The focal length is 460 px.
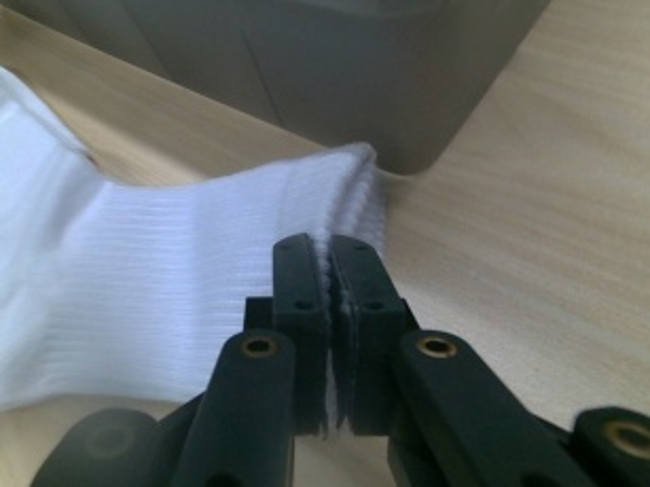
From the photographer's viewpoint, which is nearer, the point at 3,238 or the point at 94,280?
the point at 94,280

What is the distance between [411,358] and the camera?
68 millimetres

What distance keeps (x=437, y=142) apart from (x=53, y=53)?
20.0 centimetres

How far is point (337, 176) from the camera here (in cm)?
10.7

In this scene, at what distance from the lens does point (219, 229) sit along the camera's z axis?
0.13 metres

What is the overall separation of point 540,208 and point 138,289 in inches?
4.85

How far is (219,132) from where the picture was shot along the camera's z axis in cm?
17.9

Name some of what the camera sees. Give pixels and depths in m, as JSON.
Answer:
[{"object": "sock", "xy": [45, 269], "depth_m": 0.147}, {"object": "box wall", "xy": [308, 56], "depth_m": 0.122}]

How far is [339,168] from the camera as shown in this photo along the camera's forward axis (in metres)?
0.11

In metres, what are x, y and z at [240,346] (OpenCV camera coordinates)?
(-0.012, 0.015, 0.065)

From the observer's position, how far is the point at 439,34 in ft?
0.33

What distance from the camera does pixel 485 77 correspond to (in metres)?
0.15

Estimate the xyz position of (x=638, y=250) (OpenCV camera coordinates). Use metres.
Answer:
(0.085, 0.002, 0.135)

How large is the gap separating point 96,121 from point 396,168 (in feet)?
0.44

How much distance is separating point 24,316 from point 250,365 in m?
0.11

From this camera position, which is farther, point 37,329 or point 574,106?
point 574,106

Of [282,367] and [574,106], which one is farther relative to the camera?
[574,106]

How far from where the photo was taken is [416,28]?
3.85 inches
